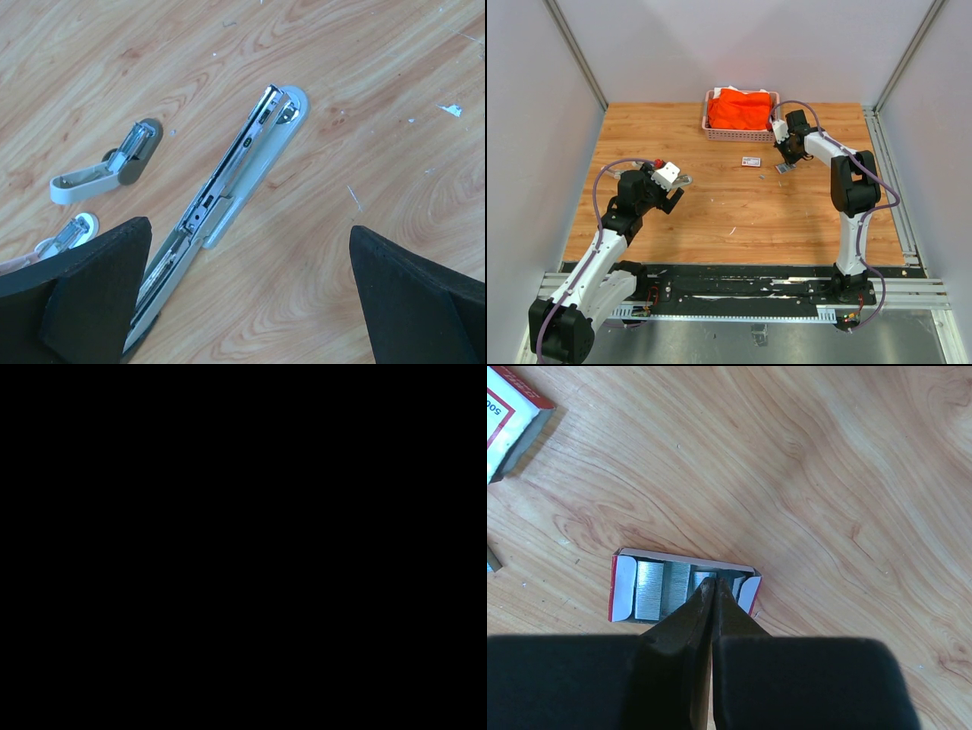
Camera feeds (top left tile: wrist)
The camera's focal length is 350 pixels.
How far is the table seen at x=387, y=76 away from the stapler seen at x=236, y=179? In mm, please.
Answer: roughly 142 mm
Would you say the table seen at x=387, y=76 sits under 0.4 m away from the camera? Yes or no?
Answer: yes
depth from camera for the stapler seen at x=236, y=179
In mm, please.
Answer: roughly 283 mm
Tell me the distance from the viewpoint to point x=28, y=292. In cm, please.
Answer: roughly 7.2 cm
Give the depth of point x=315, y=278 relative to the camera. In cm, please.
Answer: roughly 26.1 cm
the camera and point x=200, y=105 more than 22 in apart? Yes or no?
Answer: no
